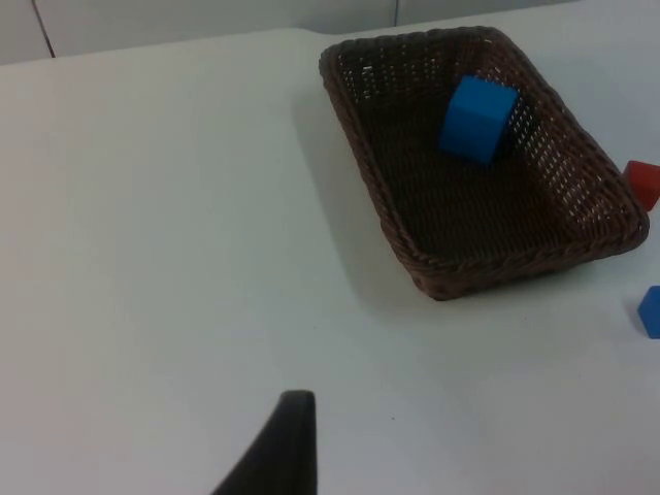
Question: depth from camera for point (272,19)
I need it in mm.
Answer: 729mm

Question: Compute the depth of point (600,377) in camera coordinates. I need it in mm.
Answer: 450mm

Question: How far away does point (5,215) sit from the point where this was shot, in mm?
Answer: 539mm

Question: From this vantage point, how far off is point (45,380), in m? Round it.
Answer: 0.44m

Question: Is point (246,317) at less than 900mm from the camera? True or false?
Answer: true

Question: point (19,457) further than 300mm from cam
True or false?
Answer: true

